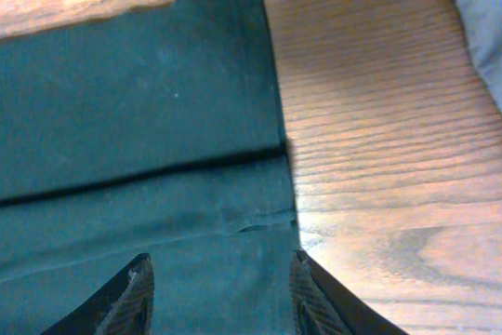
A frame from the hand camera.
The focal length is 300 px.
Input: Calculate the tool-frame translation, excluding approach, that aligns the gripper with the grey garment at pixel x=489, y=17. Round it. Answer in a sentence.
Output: It's 0.15 metres to the right and 0.08 metres up in the gripper's frame.
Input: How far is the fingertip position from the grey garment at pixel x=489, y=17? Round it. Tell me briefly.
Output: Approximately 0.20 metres.
